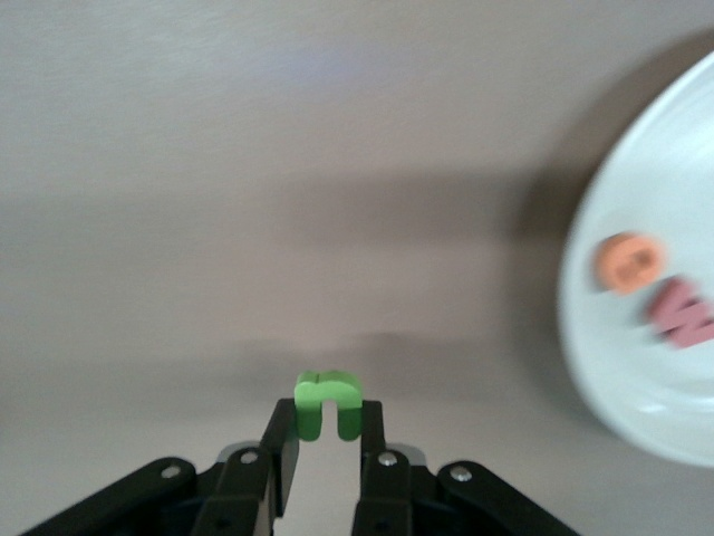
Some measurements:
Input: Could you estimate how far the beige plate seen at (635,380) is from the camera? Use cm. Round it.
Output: 21 centimeters.
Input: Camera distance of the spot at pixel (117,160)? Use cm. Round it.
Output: 18 centimeters.
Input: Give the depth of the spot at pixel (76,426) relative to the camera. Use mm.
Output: 223 millimeters.
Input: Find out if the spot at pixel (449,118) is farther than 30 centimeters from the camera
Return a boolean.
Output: False
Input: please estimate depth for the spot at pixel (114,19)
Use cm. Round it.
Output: 16 centimeters.
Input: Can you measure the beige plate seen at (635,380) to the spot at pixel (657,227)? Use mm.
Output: 75 millimeters.
